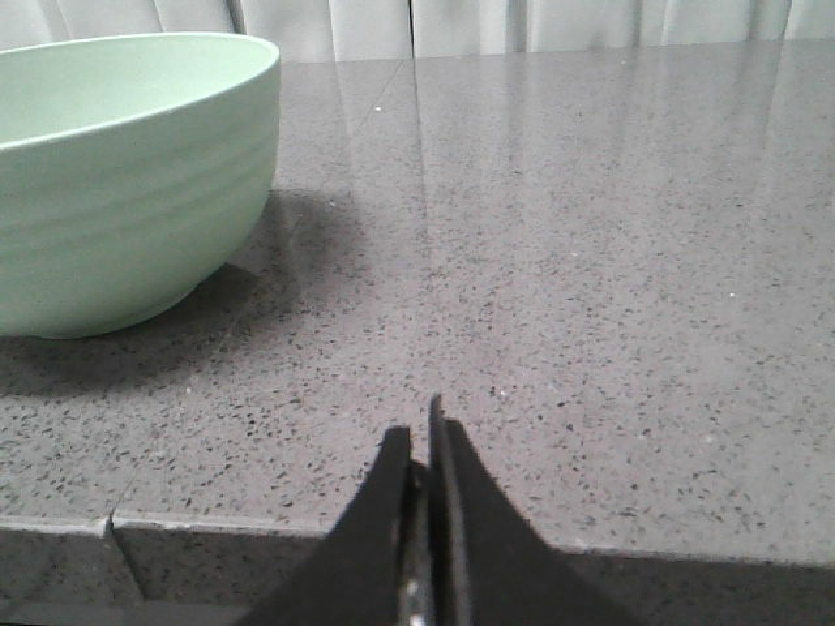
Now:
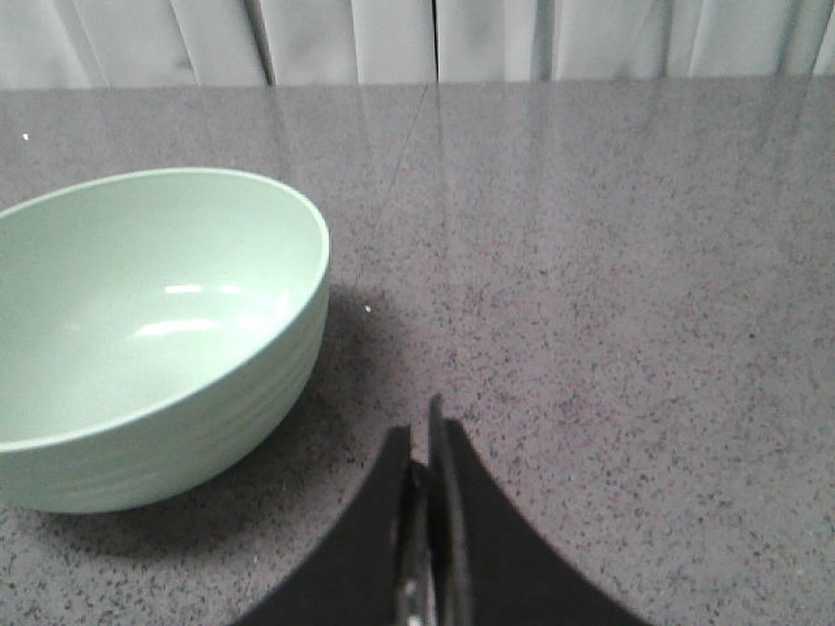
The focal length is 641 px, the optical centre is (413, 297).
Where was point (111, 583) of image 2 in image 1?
[17, 417]
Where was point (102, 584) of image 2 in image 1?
[6, 419]
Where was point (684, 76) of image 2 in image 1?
[657, 45]
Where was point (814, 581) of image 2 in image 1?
[829, 383]
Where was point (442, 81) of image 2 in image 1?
[419, 56]
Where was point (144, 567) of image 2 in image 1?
[58, 403]
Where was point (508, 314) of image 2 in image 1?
[481, 203]
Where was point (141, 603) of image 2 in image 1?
[49, 431]
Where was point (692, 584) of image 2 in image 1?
[687, 391]
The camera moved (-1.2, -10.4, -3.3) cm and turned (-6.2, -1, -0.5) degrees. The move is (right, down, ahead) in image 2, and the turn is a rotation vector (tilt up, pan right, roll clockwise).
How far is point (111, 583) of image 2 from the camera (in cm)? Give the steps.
Same point in image 1: (17, 417)
Lens distortion: small
Without the rotation = (17, 417) rotated by (6.2, 1, 0.5) degrees = (37, 342)
Disparity in y = 342 - 583 = -241 px
Pixels from centre = 342 - 297 = 45 px
Depth = (focal length * move down - pixels from centre * move ahead) / disparity = (641 * (-10.4) - 45 * (-3.3)) / (-241) = (-6666.4 - (-148.5)) / (-241) = -6517.9 / (-241) = 27.0 cm
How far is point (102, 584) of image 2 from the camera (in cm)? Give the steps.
Same point in image 1: (6, 419)
Lens distortion: small
Without the rotation = (6, 419) rotated by (6.2, 1, 0.5) degrees = (26, 344)
Disparity in y = 344 - 584 = -240 px
Pixels from centre = 344 - 297 = 47 px
Depth = (focal length * move down - pixels from centre * move ahead) / disparity = (641 * (-10.4) - 47 * (-3.3)) / (-240) = (-6666.4 - (-155.1)) / (-240) = -6511.3 / (-240) = 27.1 cm
